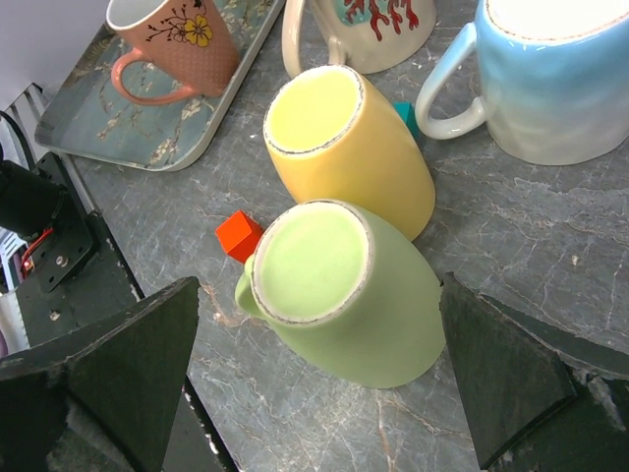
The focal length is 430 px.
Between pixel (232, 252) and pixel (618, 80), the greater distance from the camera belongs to pixel (232, 252).
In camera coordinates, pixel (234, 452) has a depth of 265mm.
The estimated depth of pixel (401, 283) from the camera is 180mm.
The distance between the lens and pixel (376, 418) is 236mm.
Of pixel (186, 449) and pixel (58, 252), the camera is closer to pixel (186, 449).
